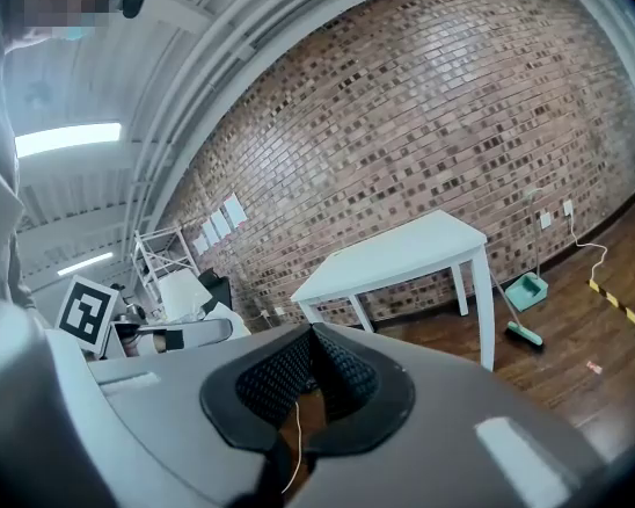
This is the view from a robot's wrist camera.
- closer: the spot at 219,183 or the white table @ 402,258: The white table @ 402,258
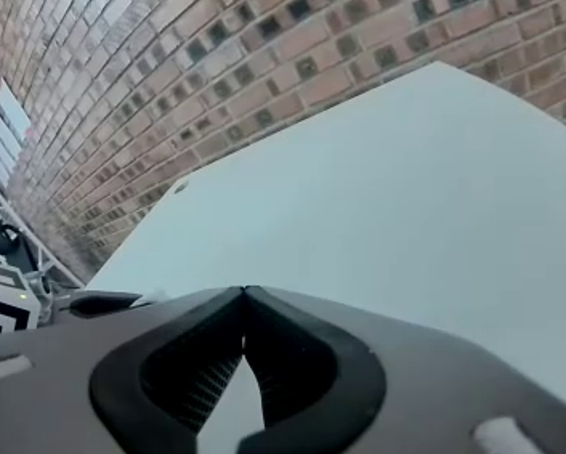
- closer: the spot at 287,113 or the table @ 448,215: The table @ 448,215
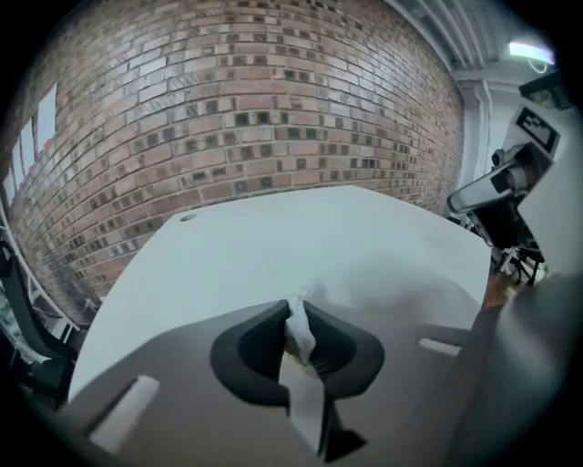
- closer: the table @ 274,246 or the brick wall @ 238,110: The table
